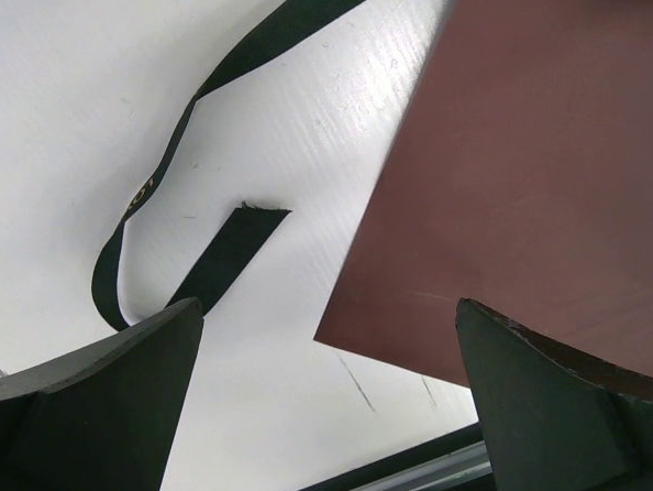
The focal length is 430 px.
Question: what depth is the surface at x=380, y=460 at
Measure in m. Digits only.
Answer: 0.317

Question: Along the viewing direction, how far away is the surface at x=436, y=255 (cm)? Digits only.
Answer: 25.5

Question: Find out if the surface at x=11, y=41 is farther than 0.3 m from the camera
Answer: no

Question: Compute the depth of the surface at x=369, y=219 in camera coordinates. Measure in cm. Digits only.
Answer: 24.8

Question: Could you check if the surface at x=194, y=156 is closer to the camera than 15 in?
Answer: yes

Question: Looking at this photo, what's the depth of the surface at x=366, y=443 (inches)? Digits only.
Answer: 12.1

